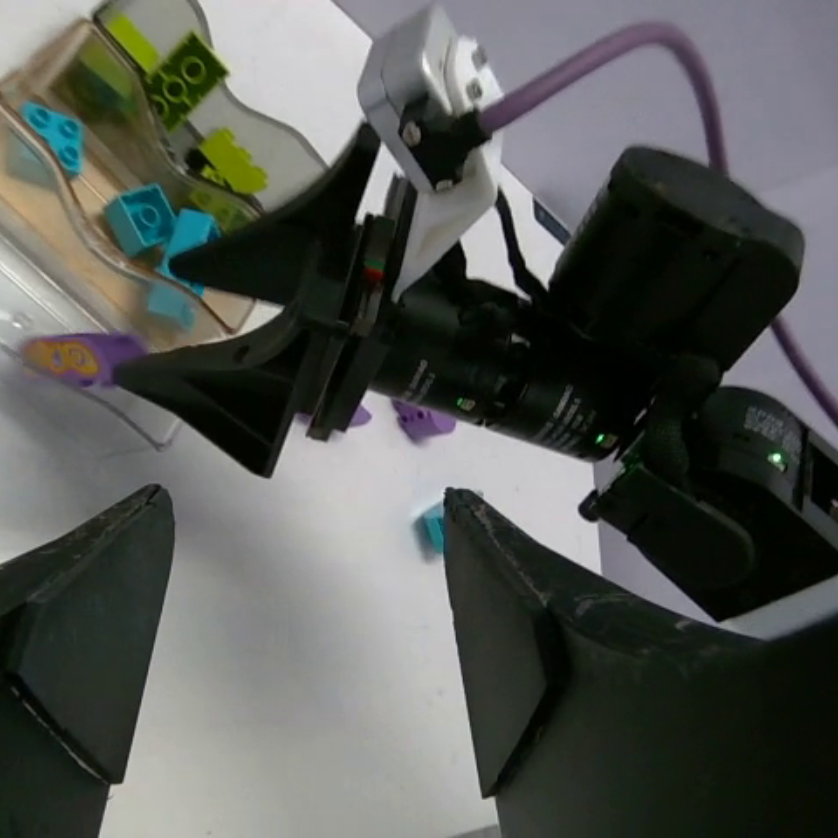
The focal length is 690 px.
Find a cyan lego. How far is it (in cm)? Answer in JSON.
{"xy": [140, 217], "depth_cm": 39.2}
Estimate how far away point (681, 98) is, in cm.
71.7
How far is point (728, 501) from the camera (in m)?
0.243
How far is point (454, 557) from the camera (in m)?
0.133
